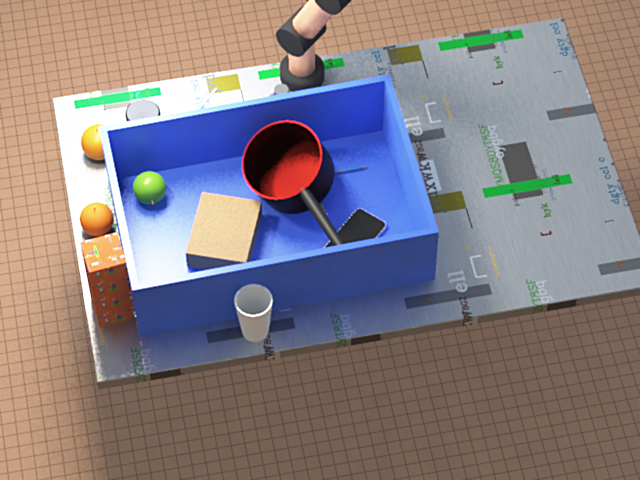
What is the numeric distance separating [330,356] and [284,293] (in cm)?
72.2

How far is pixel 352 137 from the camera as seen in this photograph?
4161mm

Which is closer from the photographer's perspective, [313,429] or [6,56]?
[313,429]

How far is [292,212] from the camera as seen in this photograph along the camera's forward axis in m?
4.031

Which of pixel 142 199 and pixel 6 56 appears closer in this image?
pixel 142 199

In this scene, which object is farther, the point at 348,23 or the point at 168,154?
the point at 348,23

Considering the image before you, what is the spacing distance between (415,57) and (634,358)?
0.893m

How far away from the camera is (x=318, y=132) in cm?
412.6

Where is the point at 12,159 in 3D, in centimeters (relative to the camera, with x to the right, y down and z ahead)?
(-76.2, -20.0, 490.0)

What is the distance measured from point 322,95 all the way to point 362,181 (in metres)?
0.204

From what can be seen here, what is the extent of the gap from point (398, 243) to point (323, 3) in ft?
1.670

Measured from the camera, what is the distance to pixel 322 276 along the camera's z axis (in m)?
3.859

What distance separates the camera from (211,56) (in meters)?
5.081

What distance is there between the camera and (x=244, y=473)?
440.7 cm

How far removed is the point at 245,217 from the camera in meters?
3.987

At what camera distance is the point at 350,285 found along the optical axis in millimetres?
3909

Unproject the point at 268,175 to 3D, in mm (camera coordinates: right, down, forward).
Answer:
(-106, -133, 4082)
